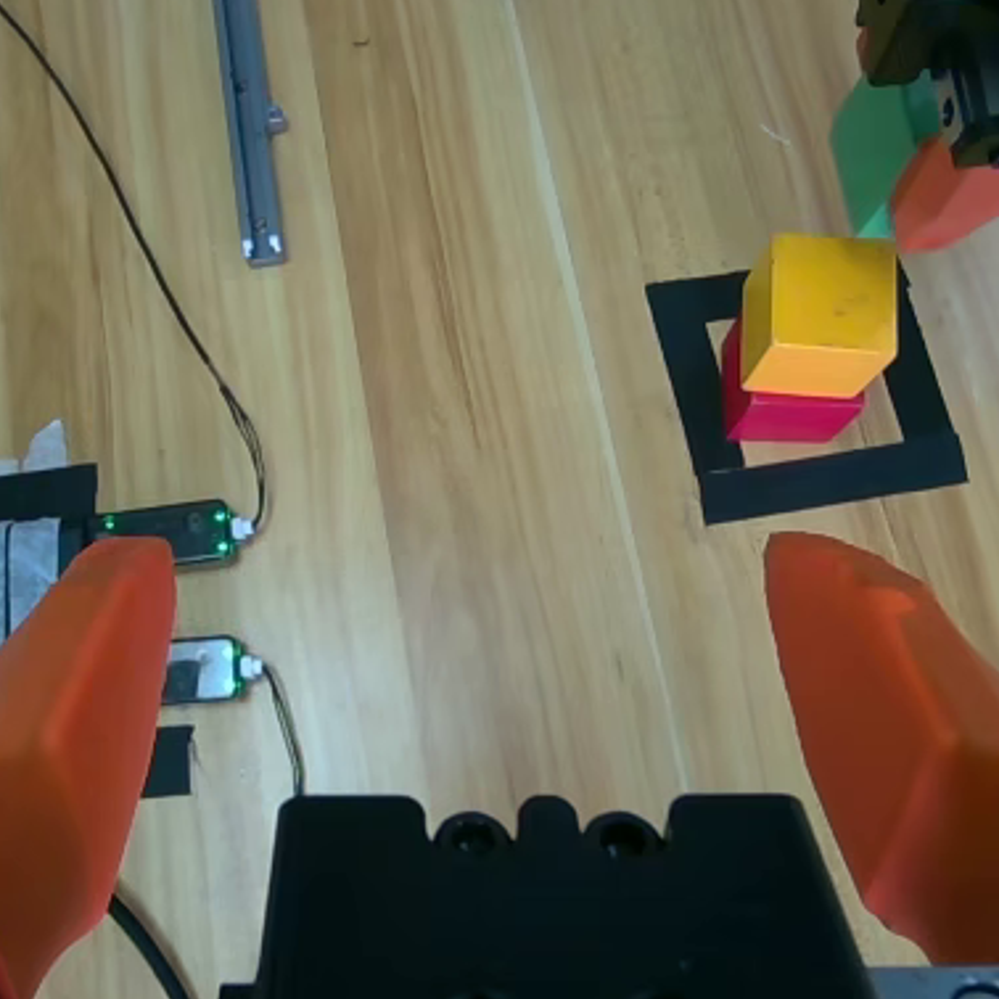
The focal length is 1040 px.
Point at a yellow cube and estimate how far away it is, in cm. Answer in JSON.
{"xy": [820, 294], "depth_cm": 32.9}
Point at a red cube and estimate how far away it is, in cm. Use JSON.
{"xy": [757, 418], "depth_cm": 37.8}
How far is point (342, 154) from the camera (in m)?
0.439
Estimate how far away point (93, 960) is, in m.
0.360
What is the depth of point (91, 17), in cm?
46.2
